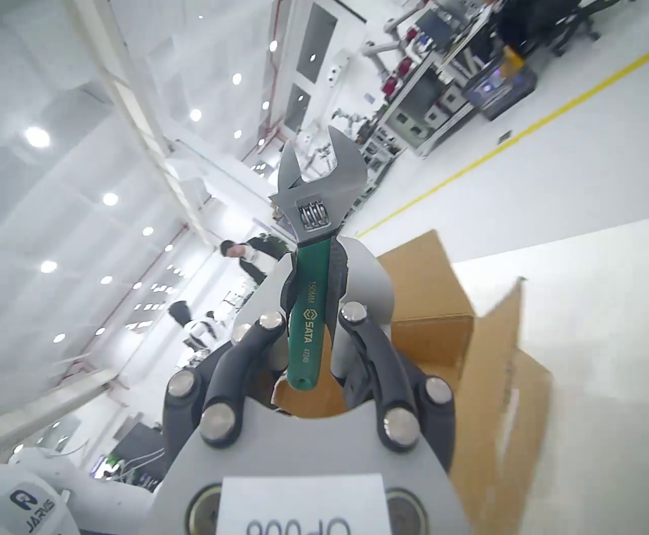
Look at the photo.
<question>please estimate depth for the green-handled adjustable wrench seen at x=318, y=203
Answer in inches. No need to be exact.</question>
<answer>5</answer>
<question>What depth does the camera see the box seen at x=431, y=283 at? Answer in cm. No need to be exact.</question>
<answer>30</answer>
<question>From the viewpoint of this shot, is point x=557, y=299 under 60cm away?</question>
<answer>yes</answer>
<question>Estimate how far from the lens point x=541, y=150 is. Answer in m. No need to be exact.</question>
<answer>1.44</answer>
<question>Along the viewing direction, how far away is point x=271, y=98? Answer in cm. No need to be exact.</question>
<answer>662</answer>
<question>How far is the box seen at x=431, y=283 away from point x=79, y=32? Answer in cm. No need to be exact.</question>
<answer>420</answer>
